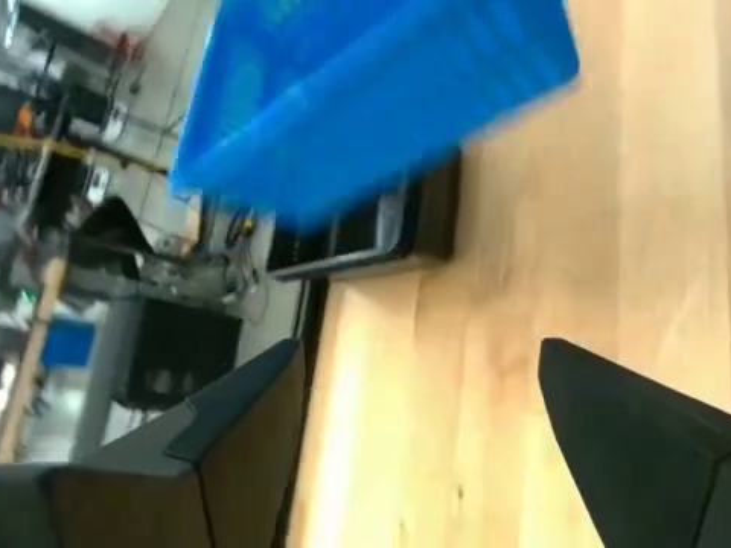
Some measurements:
* **closer to camera (the surface at x=562, y=233 vs the surface at x=498, y=169):** The surface at x=562, y=233.
* **the surface at x=552, y=131 distance from viewpoint:** 12.0 inches.
* **the surface at x=507, y=186 compared to the surface at x=160, y=296, nearer:** The surface at x=507, y=186.
* **the surface at x=32, y=145 z-depth:** 97.1 inches.
* **the surface at x=166, y=273 distance from viewpoint:** 118.1 inches.
